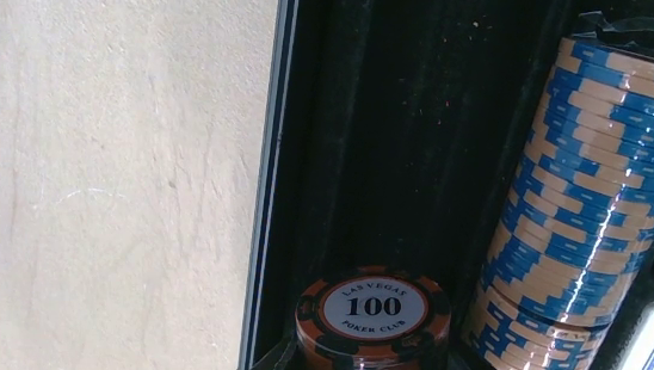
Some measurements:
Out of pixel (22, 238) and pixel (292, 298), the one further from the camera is pixel (22, 238).
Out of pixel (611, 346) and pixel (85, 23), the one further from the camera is pixel (85, 23).
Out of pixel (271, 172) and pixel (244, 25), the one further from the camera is pixel (244, 25).
